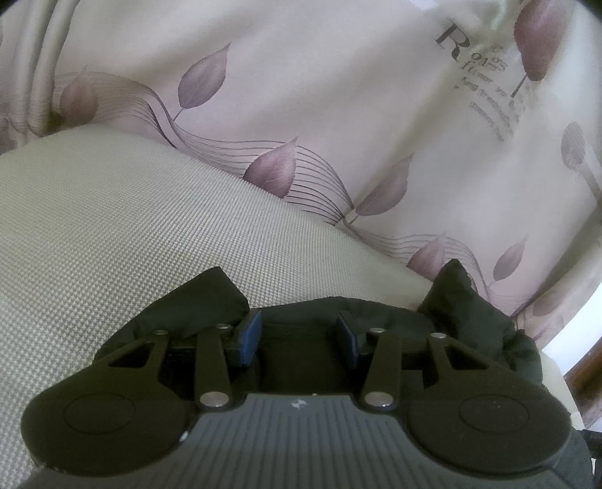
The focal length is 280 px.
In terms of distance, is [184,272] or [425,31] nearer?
[184,272]

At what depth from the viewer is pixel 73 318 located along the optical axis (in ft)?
0.356

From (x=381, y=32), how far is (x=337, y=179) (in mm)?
189

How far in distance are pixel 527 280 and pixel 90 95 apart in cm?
74.1

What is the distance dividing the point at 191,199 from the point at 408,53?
28.2 centimetres

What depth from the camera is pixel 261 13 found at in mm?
217

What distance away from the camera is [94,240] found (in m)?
0.151

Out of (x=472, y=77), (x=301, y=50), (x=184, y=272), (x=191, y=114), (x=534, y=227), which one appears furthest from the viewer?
(x=534, y=227)

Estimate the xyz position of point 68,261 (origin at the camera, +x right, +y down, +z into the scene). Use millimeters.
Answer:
(-143, 6, 128)

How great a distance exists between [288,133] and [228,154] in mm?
77

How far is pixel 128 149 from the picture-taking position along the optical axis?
0.255 meters

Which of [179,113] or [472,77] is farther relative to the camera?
[179,113]

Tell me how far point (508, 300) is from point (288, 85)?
517 millimetres

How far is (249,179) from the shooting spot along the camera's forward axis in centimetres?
33.0

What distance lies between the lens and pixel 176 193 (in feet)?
0.783

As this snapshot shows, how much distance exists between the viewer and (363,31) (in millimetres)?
228

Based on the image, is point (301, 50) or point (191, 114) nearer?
point (301, 50)

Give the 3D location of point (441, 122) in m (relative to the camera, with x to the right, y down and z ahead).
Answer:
(0.152, -0.140, 0.250)

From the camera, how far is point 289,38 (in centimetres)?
23.8

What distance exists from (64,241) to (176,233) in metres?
0.089

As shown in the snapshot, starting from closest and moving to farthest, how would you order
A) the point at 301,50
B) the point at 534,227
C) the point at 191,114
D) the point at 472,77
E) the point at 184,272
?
the point at 184,272, the point at 472,77, the point at 301,50, the point at 191,114, the point at 534,227

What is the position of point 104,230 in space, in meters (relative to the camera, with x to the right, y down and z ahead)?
(-0.139, -0.015, 0.163)

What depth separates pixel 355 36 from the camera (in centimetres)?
23.3
